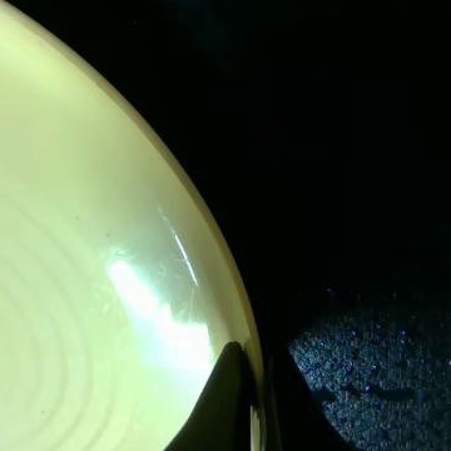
1. Identify whether the pale yellow plate @ <49, 308> is left or right of the gripper in the image. Return JSON.
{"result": "left"}
2. I'm the arm. In my wrist camera, how far is the pale yellow plate @ <49, 308> above or below where I'm pointing? Use centimeters. Return JSON. Positive means up.
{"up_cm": 1.0}
3. How far away along the pointing direction is the pale yellow plate @ <49, 308> from the gripper fingertips? Use centimeters. Return JSON.
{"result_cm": 1.1}
